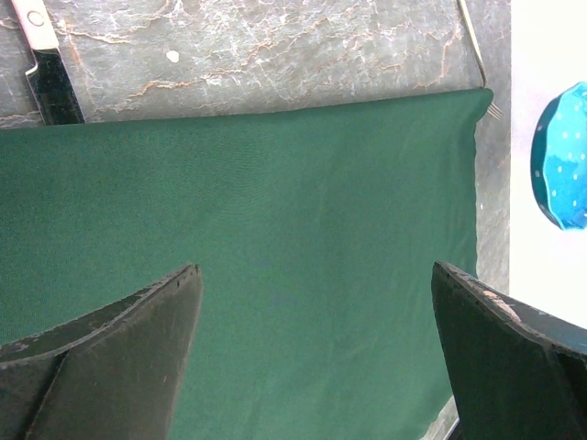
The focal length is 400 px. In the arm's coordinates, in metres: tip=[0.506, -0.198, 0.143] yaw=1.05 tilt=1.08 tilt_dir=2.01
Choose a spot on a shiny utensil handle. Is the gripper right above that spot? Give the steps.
Shiny utensil handle: pixel (42, 27)
Going straight down, the gripper lands at: (165, 243)
Gap right in the picture: about -0.056 m
Gap up in the picture: about 0.106 m
Picture right, in the arm's axes = (cos(yaw), sin(yaw)) = (cos(1.05), sin(1.05)) = (0.498, 0.867)
Picture up, in the arm's axes = (-sin(yaw), cos(yaw)) = (-0.867, 0.498)
Move = gap right * picture right + gap up * picture up = -0.056 * (0.498, 0.867) + 0.106 * (-0.867, 0.498) = (-0.120, 0.004) m
Target = tip + move = (0.506, -0.198) + (-0.120, 0.004) = (0.386, -0.194) m
Length of the move = sqrt((-0.120)^2 + 0.004^2) = 0.120 m
Lined up (within 0.02 m)? 0.120 >= 0.02, so no
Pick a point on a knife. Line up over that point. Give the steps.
Knife: pixel (47, 80)
Going straight down, the gripper lands at: (165, 243)
Gap right in the picture: about -0.055 m
Gap up in the picture: about 0.084 m
Picture right, in the arm's axes = (cos(yaw), sin(yaw)) = (cos(1.05), sin(1.05)) = (0.498, 0.867)
Picture up, in the arm's axes = (-sin(yaw), cos(yaw)) = (-0.867, 0.498)
Move = gap right * picture right + gap up * picture up = -0.055 * (0.498, 0.867) + 0.084 * (-0.867, 0.498) = (-0.100, -0.006) m
Target = tip + move = (0.506, -0.198) + (-0.100, -0.006) = (0.406, -0.204) m
Length of the move = sqrt((-0.100)^2 + (-0.006)^2) = 0.100 m
Lined up to begin with (within 0.02 m)? 0.100 >= 0.02, so no
